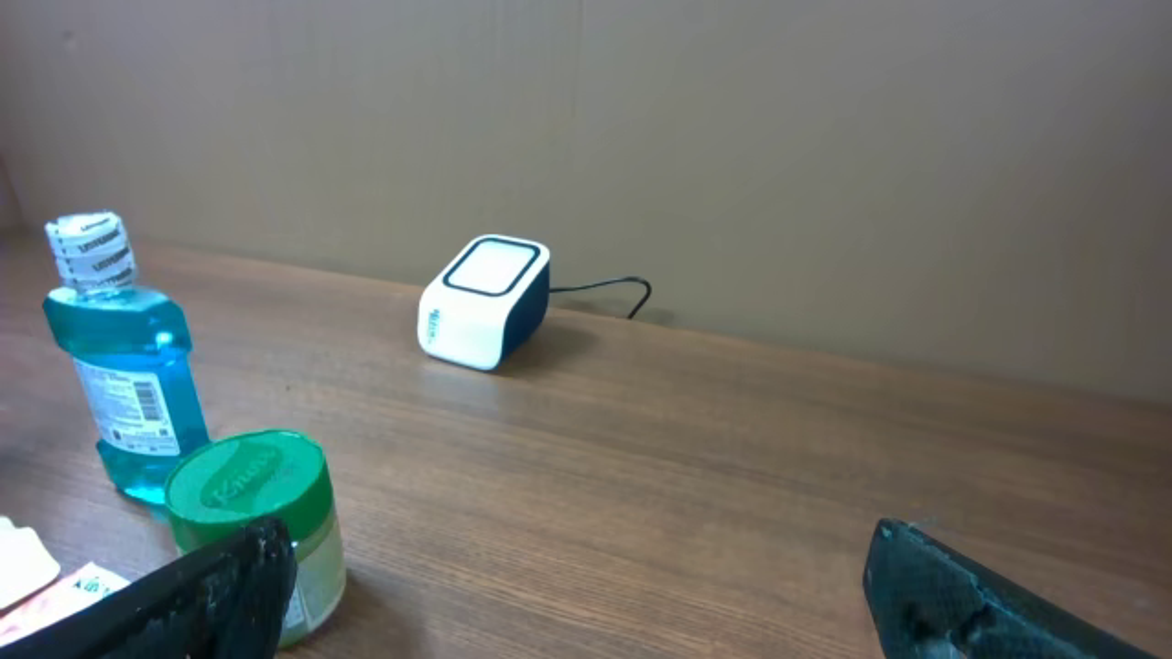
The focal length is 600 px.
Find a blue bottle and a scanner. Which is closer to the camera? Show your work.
Blue bottle: at (119, 367), depth ≈ 31.6 cm
Scanner: at (488, 301), depth ≈ 52.2 cm
Comparison: 31.6 < 52.2
Closer: blue bottle
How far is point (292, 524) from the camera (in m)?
0.256
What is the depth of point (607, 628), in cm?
29.9
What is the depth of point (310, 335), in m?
0.582
